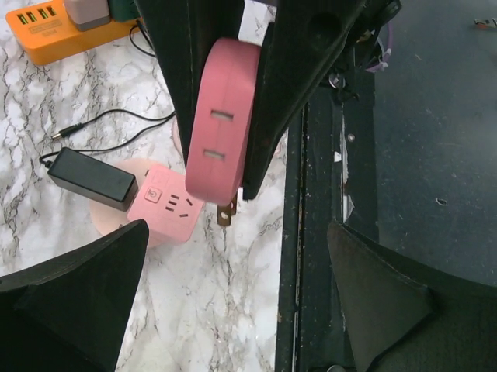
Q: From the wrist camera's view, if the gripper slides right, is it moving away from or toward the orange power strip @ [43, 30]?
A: away from
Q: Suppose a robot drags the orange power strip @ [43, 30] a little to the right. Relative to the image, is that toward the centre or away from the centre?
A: toward the centre
